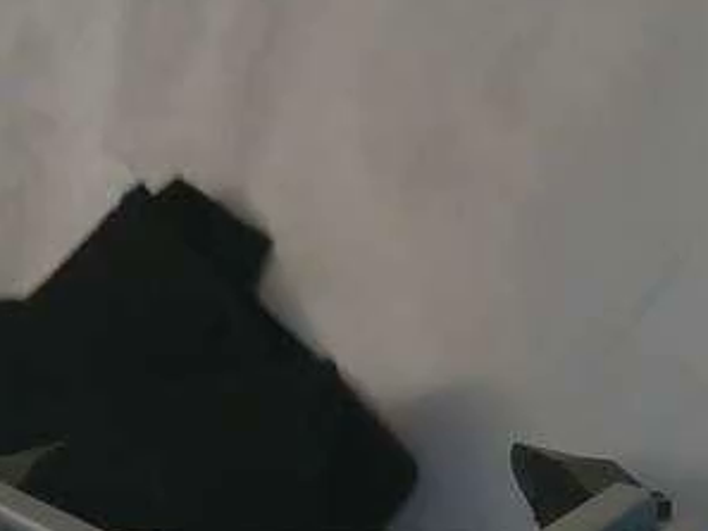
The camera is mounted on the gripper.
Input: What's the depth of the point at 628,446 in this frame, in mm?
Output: 245 mm
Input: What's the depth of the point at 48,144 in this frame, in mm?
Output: 396 mm
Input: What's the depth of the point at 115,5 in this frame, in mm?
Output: 420 mm
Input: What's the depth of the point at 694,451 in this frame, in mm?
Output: 239 mm
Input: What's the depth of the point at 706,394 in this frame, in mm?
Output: 244 mm
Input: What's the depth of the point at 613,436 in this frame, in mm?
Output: 247 mm
